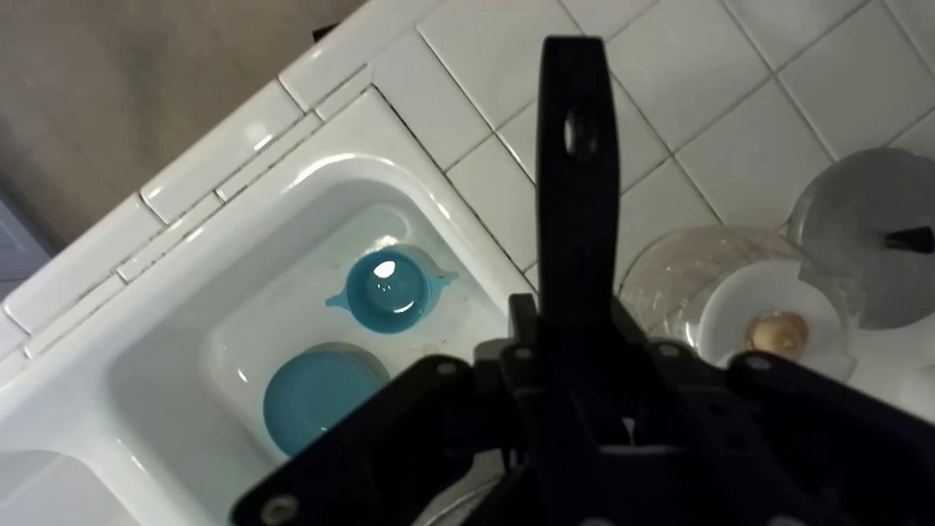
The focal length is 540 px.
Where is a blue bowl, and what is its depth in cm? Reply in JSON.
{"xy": [326, 382], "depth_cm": 67.0}
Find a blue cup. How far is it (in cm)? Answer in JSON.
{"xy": [394, 286], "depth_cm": 64.1}
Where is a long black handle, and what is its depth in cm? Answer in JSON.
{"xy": [575, 143], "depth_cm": 13.5}
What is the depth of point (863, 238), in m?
0.457
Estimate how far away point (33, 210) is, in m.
1.400
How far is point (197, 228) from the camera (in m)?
0.468
